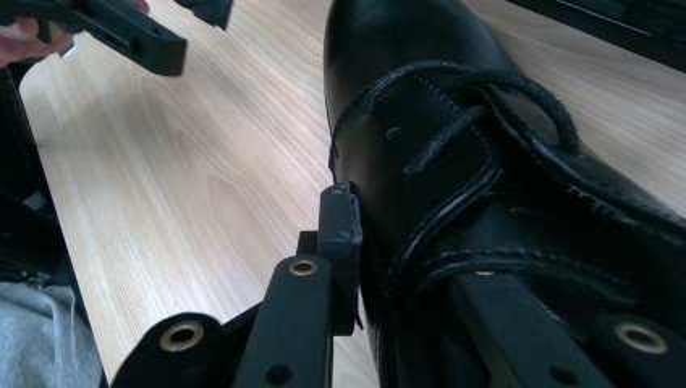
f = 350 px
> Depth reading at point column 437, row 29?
5.0 inches
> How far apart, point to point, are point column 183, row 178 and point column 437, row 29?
8.1 inches
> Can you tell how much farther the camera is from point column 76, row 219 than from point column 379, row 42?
5.8 inches
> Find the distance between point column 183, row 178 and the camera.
10.2 inches
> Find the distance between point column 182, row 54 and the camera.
6.3 inches
